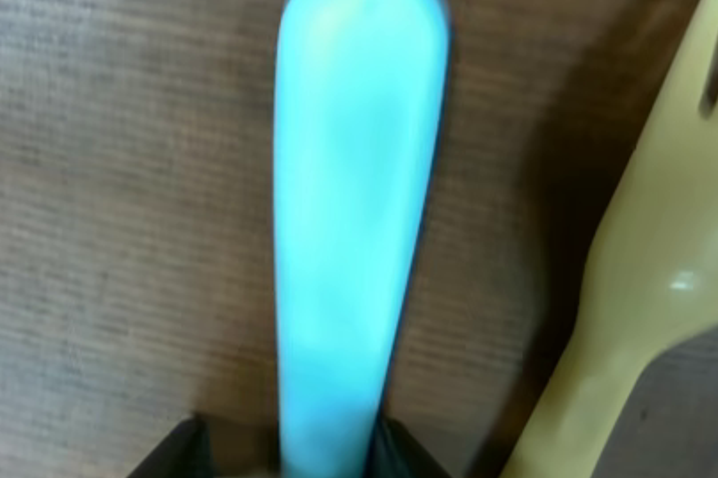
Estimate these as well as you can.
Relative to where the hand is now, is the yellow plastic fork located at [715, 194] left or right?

right

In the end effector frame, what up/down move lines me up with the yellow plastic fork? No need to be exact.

46mm up

